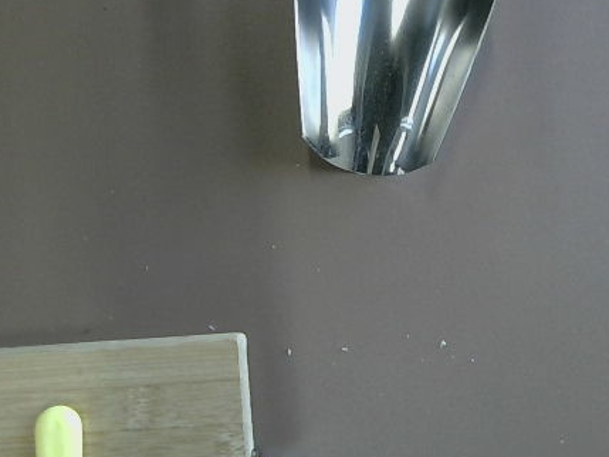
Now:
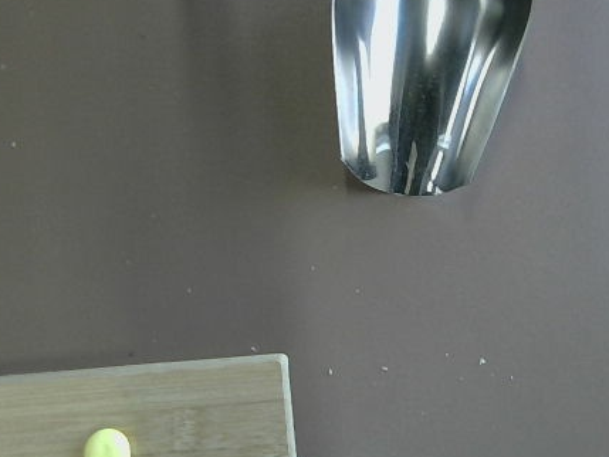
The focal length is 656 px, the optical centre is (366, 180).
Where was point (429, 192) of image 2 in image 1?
[391, 172]
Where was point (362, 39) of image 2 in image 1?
[326, 14]
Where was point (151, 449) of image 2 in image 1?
[104, 426]
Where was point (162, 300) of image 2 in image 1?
[120, 276]
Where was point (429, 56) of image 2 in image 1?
[394, 34]
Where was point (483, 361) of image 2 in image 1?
[444, 343]
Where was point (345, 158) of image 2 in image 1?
[307, 135]
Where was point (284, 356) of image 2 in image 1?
[242, 335]
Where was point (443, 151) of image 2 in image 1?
[406, 131]
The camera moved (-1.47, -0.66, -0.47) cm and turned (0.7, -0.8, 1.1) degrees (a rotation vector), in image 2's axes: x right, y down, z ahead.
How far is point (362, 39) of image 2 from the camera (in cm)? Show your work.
Match in image 1: (326, 14)
Lens distortion: small
Corrected for the turn = (326, 14) rotated by (-0.7, 0.8, -1.1) degrees = (332, 23)
Disparity in x = 332 − 362 = -30 px
Pixels from centre = 332 − 366 = -34 px
Depth = (focal length × move right − pixels from centre × move ahead) ÷ disparity = (656 × (-1.47) − (-34) × (-0.47)) ÷ (-30) = (-964.32 − 15.98) ÷ (-30) = -980.3 ÷ (-30) = 32.7 cm
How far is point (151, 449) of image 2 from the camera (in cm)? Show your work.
Match in image 1: (104, 426)
Lens distortion: small
Corrected for the turn = (104, 426) rotated by (-0.7, 0.8, -1.1) degrees = (118, 439)
Disparity in x = 118 − 151 = -33 px
Pixels from centre = 118 − 366 = -248 px
Depth = (focal length × move right − pixels from centre × move ahead) ÷ disparity = (656 × (-1.47) − (-248) × (-0.47)) ÷ (-33) = (-964.32 − 116.56) ÷ (-33) = -1080.88 ÷ (-33) = 32.8 cm
